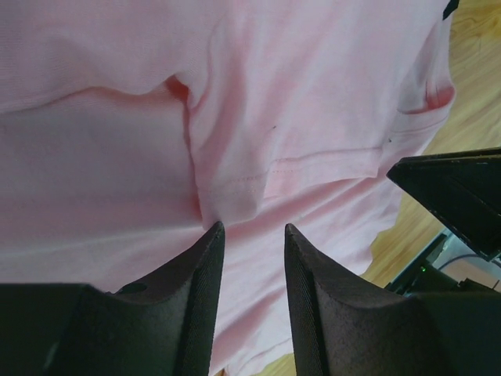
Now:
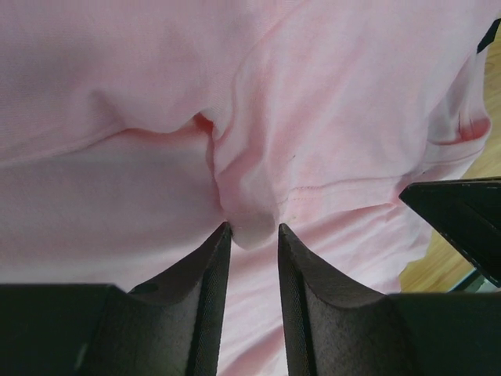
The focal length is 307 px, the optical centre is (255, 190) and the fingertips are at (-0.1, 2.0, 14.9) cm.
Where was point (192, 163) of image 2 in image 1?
[166, 131]
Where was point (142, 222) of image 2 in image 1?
[113, 197]
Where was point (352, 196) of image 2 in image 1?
[329, 168]
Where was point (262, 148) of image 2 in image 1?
[240, 119]
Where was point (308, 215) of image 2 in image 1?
[288, 188]
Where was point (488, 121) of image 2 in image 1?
[452, 89]
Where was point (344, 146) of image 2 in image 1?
[321, 117]
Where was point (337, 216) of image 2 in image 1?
[315, 188]
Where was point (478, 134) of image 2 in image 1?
[443, 102]
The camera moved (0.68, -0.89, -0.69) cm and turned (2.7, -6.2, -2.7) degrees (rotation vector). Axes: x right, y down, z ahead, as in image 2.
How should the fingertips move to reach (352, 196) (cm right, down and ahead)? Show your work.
Same point in image 1: (329, 168)
Lens distortion: small
Without the rotation = (329, 168) rotated by (-2.7, 6.2, 2.7) degrees = (366, 186)
Shift in x = 366 - 352 = 14 px
Pixels from centre = 366 - 255 = 111 px
Depth = (focal length * move right - pixels from centre * move ahead) / shift = (307 * 0.68 - 111 * (-0.69)) / 14 = (208.76 - (-76.59)) / 14 = 285.35 / 14 = 20.4 cm
Right of the camera = (x - centre x) * depth / focal length = (352 - 255) * 20.4 / 307 = 6.4 cm
Down from the camera = (y - centre y) * depth / focal length = (196 - 190) * 20.4 / 307 = 0.4 cm
From the fingertips = (right, down, depth) - fingertips = (6.4, 0.4, 20.4) - (-0.1, 2.0, 14.9) = (6.5, -1.6, 5.5) cm
Would closing now pinch that exact spot? no
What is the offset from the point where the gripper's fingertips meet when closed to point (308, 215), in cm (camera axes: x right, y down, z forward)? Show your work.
Same point in image 1: (288, 188)
Lens distortion: small
Without the rotation = (288, 188) rotated by (-2.7, 6.2, 2.7) degrees = (322, 205)
Shift in x = 322 - 308 = 14 px
Pixels from centre = 322 - 255 = 67 px
Depth = (focal length * move right - pixels from centre * move ahead) / shift = (307 * 0.68 - 67 * (-0.69)) / 14 = (208.76 - (-46.23)) / 14 = 254.99 / 14 = 18.2 cm
Right of the camera = (x - centre x) * depth / focal length = (308 - 255) * 18.2 / 307 = 3.1 cm
Down from the camera = (y - centre y) * depth / focal length = (215 - 190) * 18.2 / 307 = 1.5 cm
From the fingertips = (right, down, depth) - fingertips = (3.1, 1.5, 18.2) - (-0.1, 2.0, 14.9) = (3.2, -0.5, 3.3) cm
Would closing now pinch that exact spot? no
